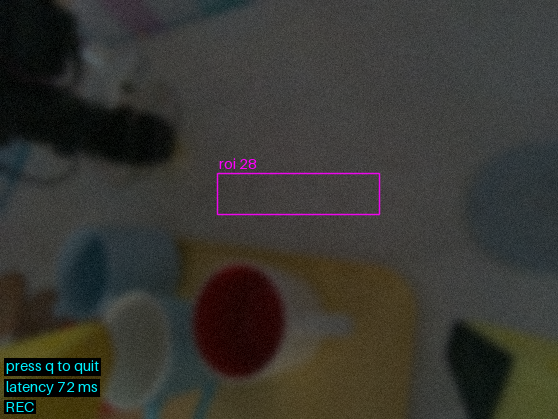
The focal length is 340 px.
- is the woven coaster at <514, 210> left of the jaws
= No
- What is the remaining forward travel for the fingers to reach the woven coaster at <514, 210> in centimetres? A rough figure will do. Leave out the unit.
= 16
